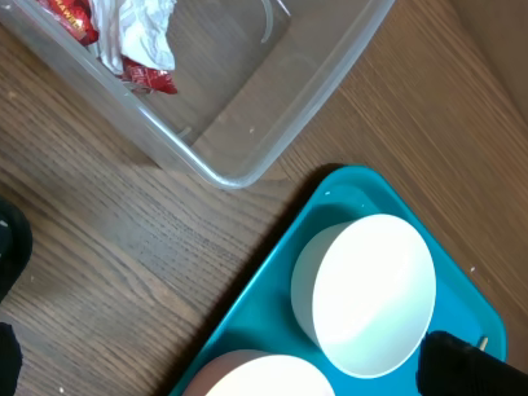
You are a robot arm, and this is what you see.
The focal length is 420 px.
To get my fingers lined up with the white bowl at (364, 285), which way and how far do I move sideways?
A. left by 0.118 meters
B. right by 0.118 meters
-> B.
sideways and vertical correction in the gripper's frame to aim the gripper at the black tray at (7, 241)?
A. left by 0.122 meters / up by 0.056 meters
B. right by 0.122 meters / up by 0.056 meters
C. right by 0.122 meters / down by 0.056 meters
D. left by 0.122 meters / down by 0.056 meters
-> D.
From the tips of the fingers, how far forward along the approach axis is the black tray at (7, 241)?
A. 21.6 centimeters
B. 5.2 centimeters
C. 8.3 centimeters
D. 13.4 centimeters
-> D.
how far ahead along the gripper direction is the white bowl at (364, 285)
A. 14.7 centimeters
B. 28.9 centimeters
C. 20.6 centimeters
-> C.
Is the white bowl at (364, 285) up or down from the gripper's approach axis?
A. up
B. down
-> B.
